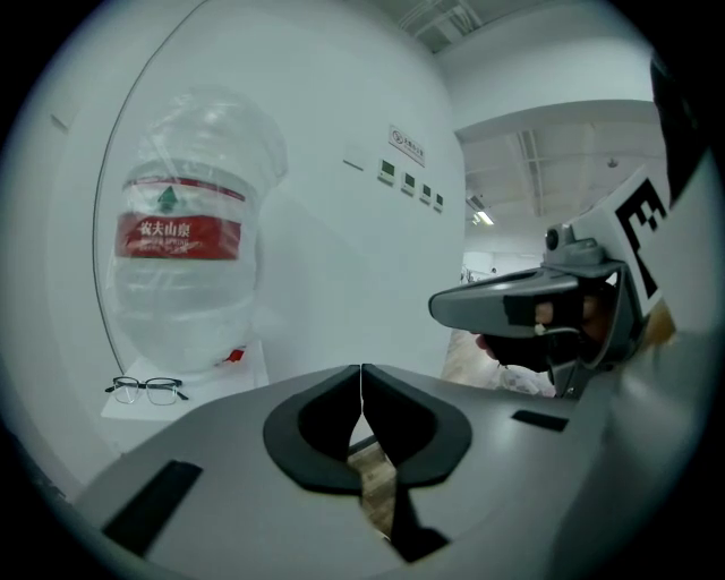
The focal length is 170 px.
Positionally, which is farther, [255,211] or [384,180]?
[384,180]

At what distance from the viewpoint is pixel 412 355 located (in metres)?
0.843

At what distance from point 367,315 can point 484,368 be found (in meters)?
1.943

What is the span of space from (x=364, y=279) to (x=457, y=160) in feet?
3.509

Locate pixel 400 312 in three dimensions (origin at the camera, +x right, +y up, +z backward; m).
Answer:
(0.168, -0.110, -0.729)

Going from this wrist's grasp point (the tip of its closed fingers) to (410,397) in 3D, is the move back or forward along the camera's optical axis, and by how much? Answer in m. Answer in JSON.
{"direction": "back", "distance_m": 0.040}

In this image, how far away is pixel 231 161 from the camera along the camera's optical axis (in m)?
0.162

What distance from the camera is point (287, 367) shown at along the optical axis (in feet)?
1.534

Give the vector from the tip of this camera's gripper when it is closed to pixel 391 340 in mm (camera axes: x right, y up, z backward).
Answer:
(120, -180, -610)

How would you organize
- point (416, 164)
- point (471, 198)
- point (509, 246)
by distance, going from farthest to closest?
1. point (509, 246)
2. point (471, 198)
3. point (416, 164)

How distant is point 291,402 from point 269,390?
0.059 feet

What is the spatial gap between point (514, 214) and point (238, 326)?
6331 mm

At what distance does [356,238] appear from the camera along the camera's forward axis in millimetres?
547

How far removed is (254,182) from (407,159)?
0.683 meters

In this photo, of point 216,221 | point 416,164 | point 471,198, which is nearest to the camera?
point 216,221

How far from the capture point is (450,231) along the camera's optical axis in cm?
90.0

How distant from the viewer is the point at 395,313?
0.710m

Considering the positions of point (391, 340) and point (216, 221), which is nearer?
point (216, 221)

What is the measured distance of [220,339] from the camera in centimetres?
21.6

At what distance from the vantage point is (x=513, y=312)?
79mm

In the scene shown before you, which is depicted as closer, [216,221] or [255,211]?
[216,221]

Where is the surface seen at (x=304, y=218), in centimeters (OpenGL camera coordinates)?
(-16.0, 19.1, -44.0)

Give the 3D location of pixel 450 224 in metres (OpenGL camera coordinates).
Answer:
(0.511, 0.360, -0.893)

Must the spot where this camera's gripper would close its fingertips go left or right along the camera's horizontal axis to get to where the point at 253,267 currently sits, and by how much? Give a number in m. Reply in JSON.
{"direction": "left", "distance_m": 0.197}

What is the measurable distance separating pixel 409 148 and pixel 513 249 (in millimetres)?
5656

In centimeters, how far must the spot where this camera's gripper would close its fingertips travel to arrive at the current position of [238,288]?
24.0

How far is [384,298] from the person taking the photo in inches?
25.99
